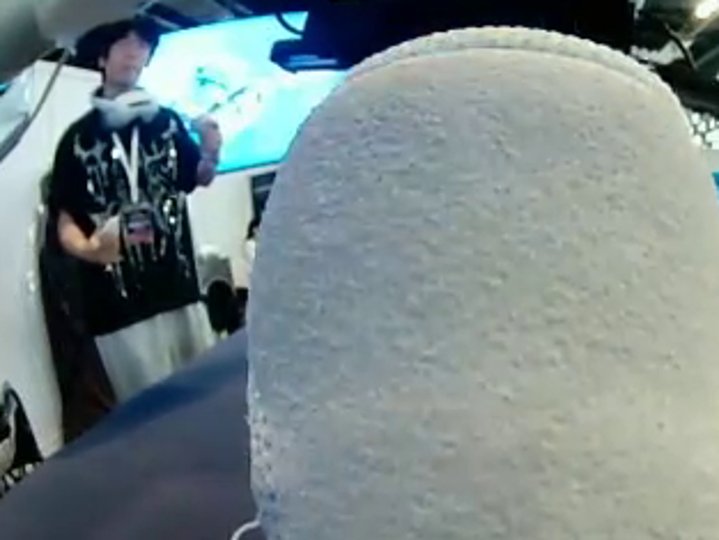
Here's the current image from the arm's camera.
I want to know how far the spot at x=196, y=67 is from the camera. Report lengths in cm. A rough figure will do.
approx. 180 cm
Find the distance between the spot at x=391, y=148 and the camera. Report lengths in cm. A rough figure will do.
approx. 6 cm
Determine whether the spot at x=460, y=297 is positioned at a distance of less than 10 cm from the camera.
yes
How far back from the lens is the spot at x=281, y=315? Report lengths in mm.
approx. 57 mm
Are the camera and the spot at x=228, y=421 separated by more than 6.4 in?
yes
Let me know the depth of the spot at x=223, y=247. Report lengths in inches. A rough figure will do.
approx. 156 in
